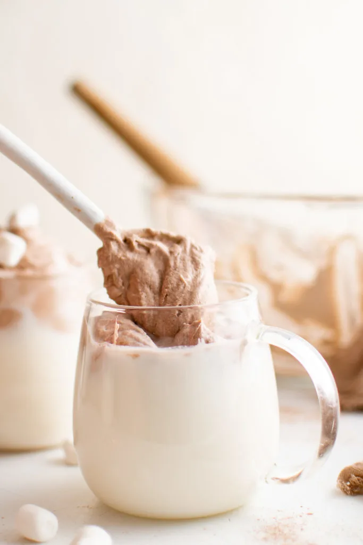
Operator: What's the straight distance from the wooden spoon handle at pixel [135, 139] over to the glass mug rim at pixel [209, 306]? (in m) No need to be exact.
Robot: 0.28 m
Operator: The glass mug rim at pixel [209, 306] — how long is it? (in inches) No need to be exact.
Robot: 3 in
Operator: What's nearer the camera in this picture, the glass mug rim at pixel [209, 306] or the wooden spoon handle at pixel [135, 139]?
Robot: the glass mug rim
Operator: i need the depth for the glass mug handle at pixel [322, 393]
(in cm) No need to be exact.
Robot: 42 cm
